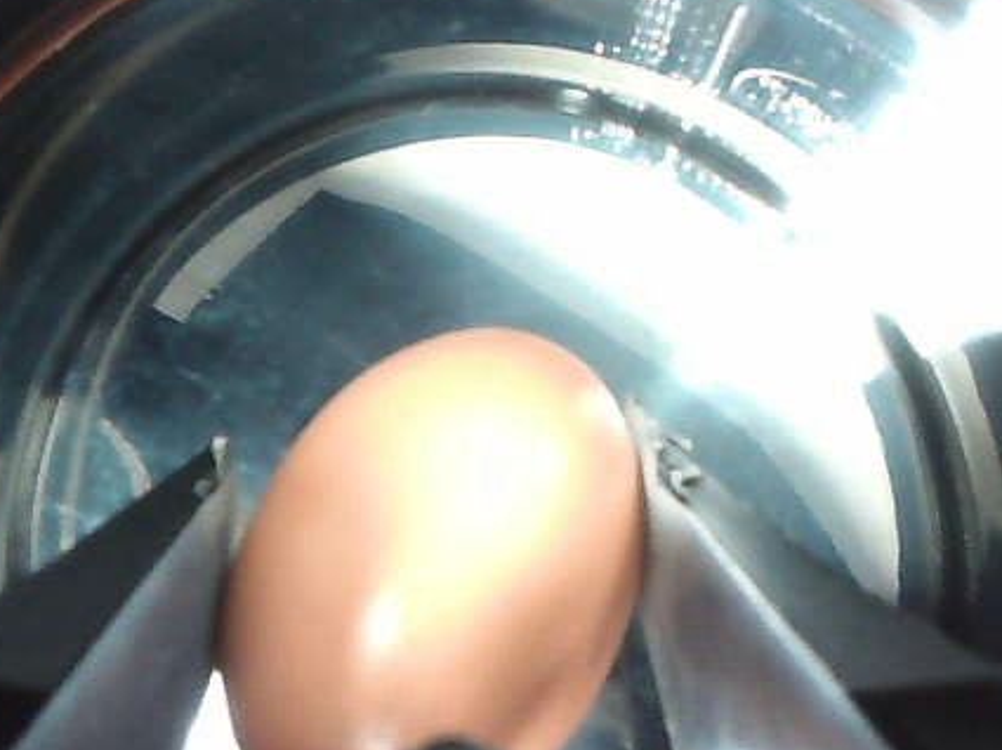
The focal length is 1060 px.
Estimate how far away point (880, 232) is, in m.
0.166
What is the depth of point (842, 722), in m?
0.085
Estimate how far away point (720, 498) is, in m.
0.115
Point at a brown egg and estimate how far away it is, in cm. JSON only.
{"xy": [437, 574], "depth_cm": 10.2}
